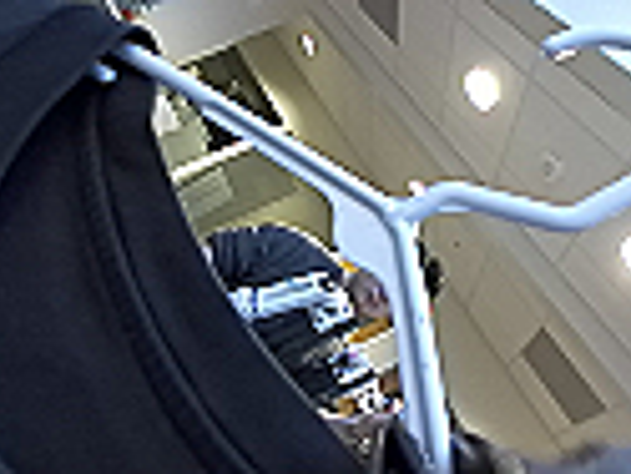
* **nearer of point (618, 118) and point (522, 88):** point (618, 118)
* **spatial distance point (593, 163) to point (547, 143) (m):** 0.29
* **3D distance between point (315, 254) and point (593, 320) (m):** 1.96
